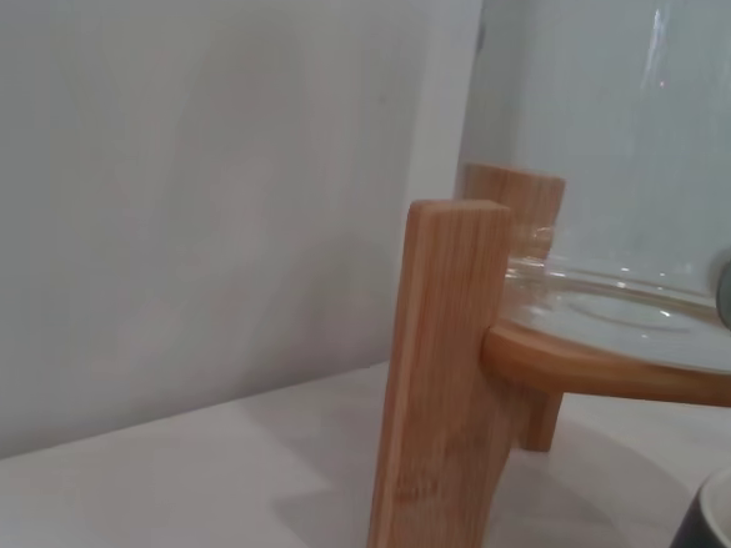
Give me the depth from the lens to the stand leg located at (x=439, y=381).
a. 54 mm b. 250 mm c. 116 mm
b.
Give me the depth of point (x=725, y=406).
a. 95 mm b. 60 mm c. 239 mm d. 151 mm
c.
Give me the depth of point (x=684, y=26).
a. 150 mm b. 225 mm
b.
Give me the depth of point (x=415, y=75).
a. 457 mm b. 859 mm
a.
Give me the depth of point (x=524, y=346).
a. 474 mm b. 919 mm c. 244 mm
c.
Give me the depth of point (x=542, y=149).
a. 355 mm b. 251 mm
b.
